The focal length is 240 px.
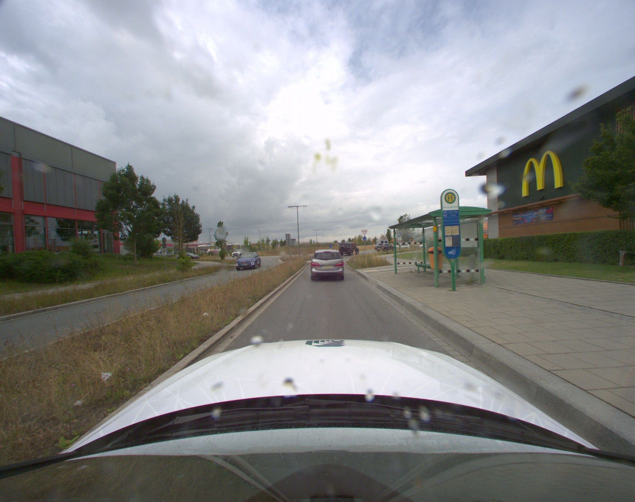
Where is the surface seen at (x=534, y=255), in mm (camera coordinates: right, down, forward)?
(11601, 302, 12971)

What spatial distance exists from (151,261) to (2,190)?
54.6ft

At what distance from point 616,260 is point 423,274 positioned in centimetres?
700

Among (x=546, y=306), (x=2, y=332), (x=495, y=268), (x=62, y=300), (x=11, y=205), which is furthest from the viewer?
(x=11, y=205)

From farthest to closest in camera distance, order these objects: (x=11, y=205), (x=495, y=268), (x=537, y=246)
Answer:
(x=11, y=205) → (x=537, y=246) → (x=495, y=268)

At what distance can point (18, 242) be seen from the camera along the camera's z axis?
1892cm

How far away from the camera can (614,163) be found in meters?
8.35

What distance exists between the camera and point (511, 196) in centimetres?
2244

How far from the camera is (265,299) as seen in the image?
7.19m

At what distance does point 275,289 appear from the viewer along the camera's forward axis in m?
8.82

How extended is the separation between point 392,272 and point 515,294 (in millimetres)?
6888

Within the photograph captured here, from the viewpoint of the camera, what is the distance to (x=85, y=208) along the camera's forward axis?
2414 cm

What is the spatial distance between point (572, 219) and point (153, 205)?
112 feet

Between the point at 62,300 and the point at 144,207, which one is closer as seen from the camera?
the point at 62,300

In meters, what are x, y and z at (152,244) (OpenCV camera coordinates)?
(-20.57, -0.59, 28.78)

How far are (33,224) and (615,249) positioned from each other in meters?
41.6

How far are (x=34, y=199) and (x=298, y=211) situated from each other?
24.0 m

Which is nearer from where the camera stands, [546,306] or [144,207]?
[546,306]

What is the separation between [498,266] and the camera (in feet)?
38.1

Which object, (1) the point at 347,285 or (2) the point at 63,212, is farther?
(2) the point at 63,212

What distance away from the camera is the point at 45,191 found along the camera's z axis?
20771mm

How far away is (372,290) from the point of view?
8.85 m

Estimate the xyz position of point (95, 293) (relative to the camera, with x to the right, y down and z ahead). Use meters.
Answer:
(-9.31, 1.77, 9.77)
